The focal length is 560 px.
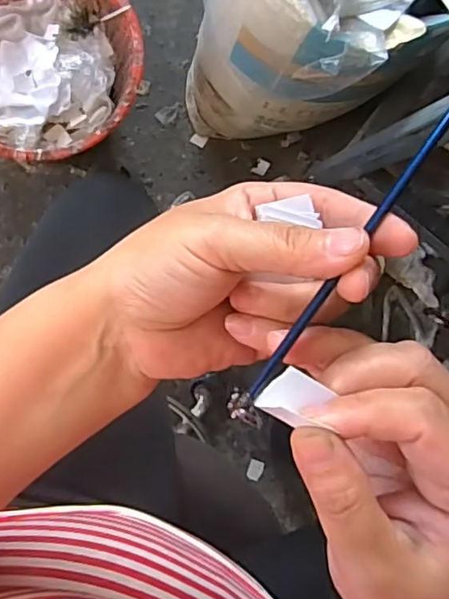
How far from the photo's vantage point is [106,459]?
1.579 feet

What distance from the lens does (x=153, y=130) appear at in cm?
97.1

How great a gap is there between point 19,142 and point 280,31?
0.37 metres

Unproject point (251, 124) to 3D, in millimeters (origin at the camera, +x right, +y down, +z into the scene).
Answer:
(44, -292, 906)

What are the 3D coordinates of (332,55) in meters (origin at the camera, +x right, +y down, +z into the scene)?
(0.122, -0.279, 0.620)

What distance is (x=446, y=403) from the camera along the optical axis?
0.655 feet

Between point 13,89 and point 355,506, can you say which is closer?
point 355,506

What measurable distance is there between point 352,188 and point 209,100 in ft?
0.93

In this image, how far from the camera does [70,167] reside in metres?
0.93

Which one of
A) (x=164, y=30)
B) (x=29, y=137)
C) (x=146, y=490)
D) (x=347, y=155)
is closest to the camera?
(x=146, y=490)

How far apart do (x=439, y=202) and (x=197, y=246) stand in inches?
38.55

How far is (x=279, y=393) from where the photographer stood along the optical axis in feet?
0.67

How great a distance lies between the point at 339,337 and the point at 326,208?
1.93 inches

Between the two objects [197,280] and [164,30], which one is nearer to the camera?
[197,280]

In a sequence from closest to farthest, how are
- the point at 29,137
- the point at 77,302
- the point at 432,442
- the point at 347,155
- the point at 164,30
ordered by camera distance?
the point at 432,442 → the point at 77,302 → the point at 29,137 → the point at 347,155 → the point at 164,30

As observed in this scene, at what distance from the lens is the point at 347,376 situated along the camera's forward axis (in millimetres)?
200

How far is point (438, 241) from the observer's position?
89.6cm

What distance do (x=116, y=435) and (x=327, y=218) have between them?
0.33m

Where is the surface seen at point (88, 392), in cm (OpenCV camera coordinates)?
(-5.7, 3.7, 23.4)

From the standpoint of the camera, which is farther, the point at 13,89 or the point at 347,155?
the point at 347,155

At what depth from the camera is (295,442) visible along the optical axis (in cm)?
19.5

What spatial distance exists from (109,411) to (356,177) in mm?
694

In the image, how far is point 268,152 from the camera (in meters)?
1.02
